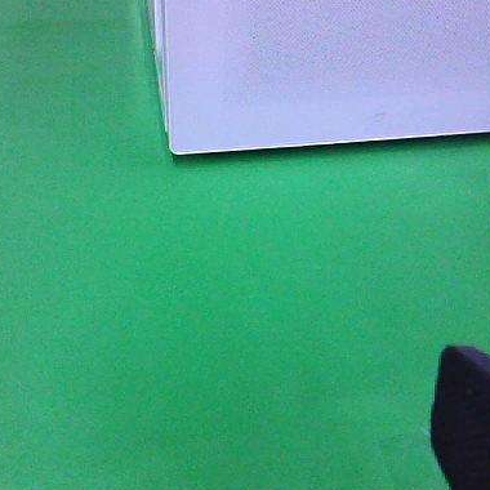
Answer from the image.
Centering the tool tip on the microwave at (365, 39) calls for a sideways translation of 13.3 cm right.
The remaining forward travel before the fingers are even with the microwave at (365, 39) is 39.3 cm.
